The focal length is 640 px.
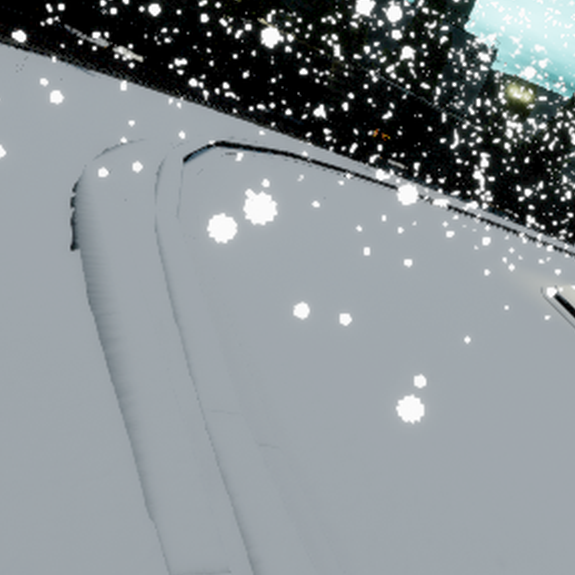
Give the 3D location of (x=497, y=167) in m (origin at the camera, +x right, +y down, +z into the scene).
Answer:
(15.21, -8.66, 44.99)

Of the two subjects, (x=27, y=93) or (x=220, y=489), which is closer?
(x=220, y=489)

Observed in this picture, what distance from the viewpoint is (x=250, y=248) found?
1036 centimetres

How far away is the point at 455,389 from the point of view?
8024mm

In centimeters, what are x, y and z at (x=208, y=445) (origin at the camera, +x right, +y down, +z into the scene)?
(-50, 102, 426)

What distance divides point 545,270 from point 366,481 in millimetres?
24059

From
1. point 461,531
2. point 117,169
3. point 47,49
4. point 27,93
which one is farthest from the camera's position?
point 47,49

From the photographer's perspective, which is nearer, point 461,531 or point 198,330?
point 461,531

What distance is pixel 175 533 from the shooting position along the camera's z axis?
3.34m

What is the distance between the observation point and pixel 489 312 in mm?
13442

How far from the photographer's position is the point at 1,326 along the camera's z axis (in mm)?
4606

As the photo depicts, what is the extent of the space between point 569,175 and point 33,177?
75072 mm

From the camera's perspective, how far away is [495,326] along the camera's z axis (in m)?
12.4

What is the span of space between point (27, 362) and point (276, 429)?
200 cm

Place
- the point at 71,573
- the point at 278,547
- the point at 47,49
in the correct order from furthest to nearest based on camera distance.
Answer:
the point at 47,49 → the point at 278,547 → the point at 71,573

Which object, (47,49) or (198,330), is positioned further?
(47,49)

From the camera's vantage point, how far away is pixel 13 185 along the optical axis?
7.58 meters

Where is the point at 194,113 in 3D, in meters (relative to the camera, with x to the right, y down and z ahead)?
(-3.38, -6.48, 23.97)

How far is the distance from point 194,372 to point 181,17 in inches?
1257

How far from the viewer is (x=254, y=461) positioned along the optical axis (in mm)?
4247

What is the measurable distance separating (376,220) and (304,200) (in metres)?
3.23

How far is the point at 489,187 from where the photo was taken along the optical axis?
45570mm

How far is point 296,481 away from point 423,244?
1511 cm
